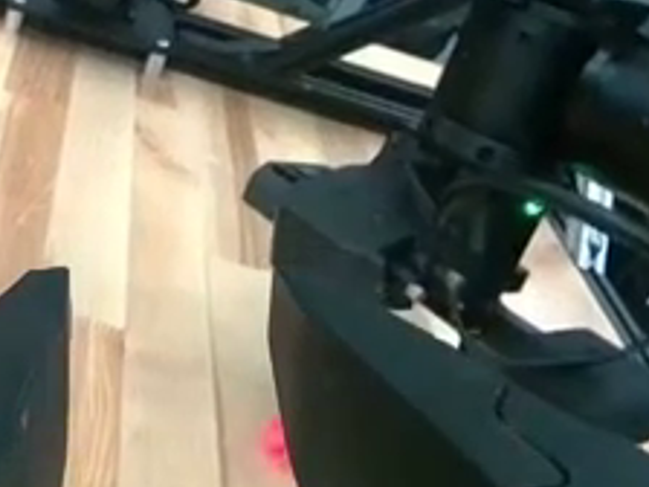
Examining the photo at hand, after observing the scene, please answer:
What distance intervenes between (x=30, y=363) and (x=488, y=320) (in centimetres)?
32.0

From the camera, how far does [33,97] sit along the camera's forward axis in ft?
1.873

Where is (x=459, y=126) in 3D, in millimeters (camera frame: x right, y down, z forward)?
(47, -44, 367)

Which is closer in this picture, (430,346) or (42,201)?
(430,346)

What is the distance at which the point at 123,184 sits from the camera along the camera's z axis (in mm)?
537

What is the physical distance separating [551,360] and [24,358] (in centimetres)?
30.1

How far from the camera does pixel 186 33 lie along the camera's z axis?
68.3cm

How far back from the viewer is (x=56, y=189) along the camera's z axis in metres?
0.503

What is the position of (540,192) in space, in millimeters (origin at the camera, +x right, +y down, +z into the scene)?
(72, -19, 356)

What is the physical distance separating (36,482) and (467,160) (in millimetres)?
295

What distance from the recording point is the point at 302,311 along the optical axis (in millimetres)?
98

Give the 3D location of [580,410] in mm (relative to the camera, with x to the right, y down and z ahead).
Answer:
(82, 54, 350)

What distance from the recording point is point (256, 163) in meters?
0.624

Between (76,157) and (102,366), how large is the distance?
16.8 centimetres

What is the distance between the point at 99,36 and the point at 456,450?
617 millimetres

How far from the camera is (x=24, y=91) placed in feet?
1.866

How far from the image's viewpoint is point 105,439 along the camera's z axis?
1.261ft

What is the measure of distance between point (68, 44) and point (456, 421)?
621mm

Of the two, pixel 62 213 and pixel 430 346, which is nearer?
pixel 430 346

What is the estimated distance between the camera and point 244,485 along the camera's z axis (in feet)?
1.319
